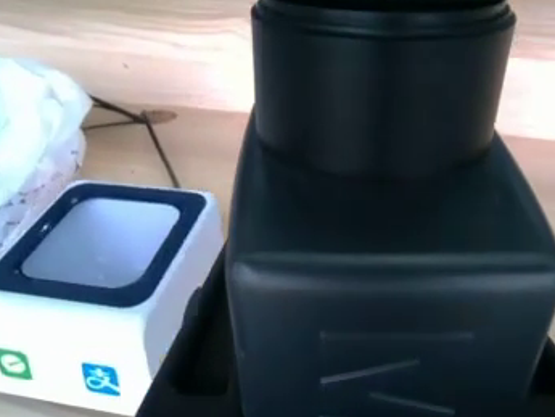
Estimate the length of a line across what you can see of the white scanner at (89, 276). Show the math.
True size ≈ 12.6 cm
Edge pixels: (26, 397), (136, 187)
Apparent size = sqrt((136 - 26)^2 + (397 - 187)^2) = 237 px
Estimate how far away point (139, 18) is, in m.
0.584
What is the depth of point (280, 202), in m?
0.064
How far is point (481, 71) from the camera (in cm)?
6.3
